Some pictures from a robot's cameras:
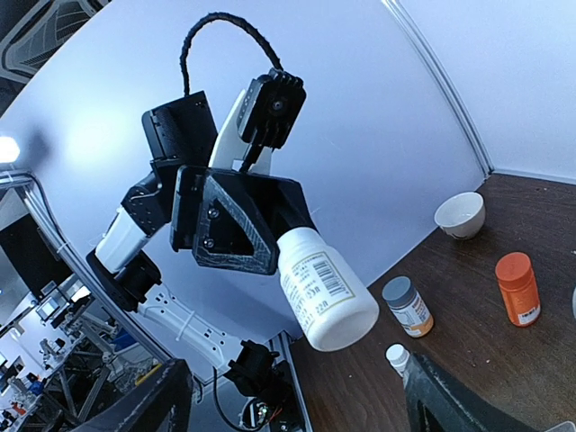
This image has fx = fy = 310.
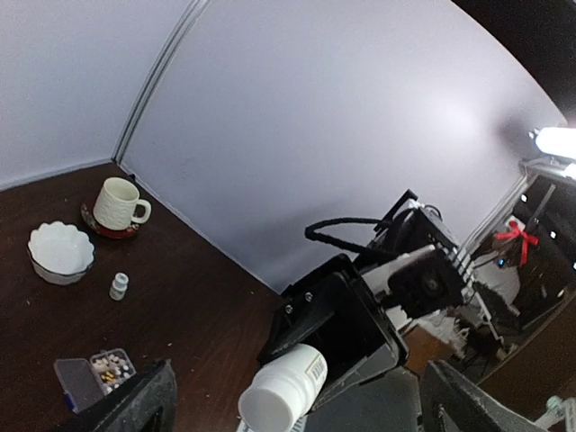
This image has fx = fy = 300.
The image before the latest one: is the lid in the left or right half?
right

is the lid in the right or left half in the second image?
left

